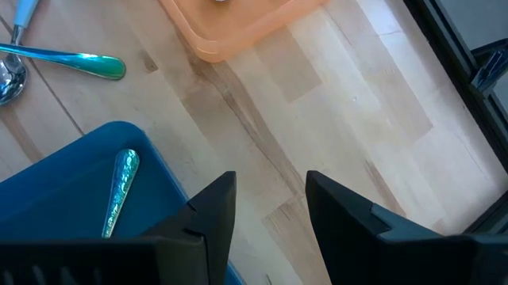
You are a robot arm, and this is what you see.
**Question:** What translation of the gripper, in its own frame, lands the fingertips on the grey-teal handle located at 105,66? Tell me briefly.
**Answer:** Move 141 millimetres to the left, 39 millimetres up and 138 millimetres forward.

**Question:** What is the distance between the camera and the iridescent spoon located at 128,158? Tell me briefly.
**Answer:** It's 222 millimetres away.

**Question:** Operator check: the iridescent spoon located at 128,158 left or right of TCP? Tell me briefly.
**Answer:** Left for the iridescent spoon located at 128,158.

